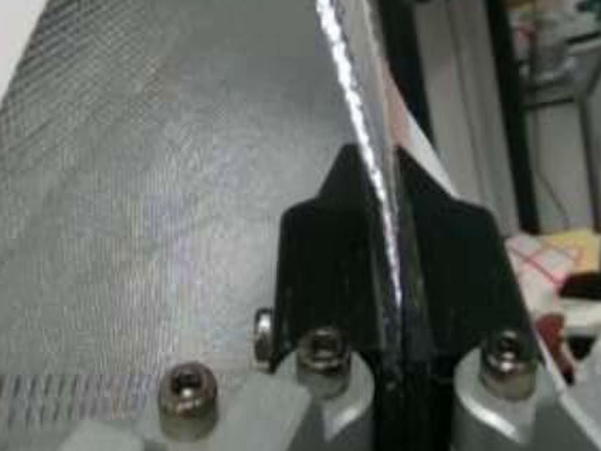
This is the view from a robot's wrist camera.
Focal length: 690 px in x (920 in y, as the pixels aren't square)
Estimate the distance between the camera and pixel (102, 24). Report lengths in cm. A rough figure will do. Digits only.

15

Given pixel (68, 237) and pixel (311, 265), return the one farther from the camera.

pixel (68, 237)

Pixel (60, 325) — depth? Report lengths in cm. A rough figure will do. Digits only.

17

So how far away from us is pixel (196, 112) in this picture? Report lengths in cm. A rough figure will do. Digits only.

16

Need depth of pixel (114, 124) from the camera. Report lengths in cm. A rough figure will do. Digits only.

15

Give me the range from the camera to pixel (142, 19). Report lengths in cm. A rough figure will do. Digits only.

15

